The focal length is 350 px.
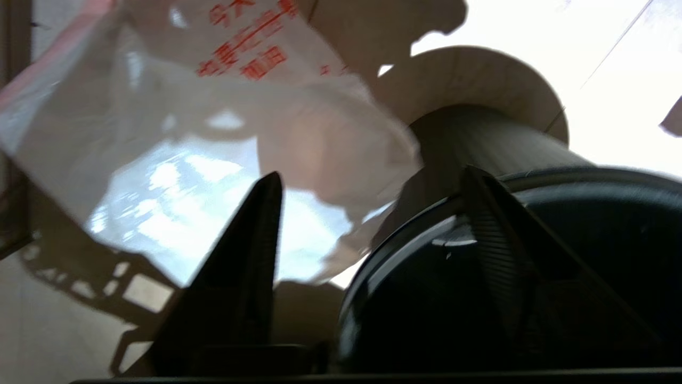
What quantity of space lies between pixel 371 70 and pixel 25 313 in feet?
2.463

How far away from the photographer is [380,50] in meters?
0.380

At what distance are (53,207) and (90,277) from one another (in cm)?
13.3

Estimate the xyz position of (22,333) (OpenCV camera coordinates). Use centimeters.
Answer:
(-60.4, 25.8, 66.5)

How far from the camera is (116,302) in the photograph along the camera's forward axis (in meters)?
0.609

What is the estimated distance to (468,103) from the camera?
1.298 feet

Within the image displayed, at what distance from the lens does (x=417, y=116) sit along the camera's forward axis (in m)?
0.407

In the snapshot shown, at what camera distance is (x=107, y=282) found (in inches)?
23.33

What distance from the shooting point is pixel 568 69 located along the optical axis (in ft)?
1.213

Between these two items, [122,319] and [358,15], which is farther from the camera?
[122,319]

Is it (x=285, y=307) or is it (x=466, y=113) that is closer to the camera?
(x=466, y=113)

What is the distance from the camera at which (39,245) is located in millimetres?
571

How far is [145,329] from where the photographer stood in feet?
2.074

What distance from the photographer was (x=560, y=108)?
0.388m

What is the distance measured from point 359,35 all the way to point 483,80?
14.5 centimetres

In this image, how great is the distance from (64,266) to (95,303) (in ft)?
0.270

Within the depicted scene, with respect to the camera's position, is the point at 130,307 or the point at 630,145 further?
the point at 130,307

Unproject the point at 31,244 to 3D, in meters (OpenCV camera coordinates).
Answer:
(-0.506, 0.077, 0.573)

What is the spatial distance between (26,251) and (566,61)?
0.824 meters

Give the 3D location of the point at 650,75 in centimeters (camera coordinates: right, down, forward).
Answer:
(32.6, -12.8, 36.4)

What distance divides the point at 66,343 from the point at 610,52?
0.964m
